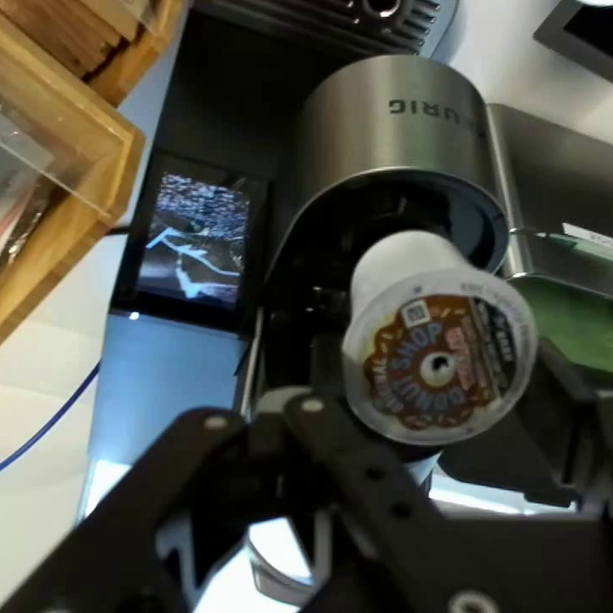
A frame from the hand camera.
For a 2 cm opening, is the brown donut label narrow enough? Answer yes or no.
no
What's the z-distance of the brown donut label from the camera? No need to be exact.
It's 16 cm away.
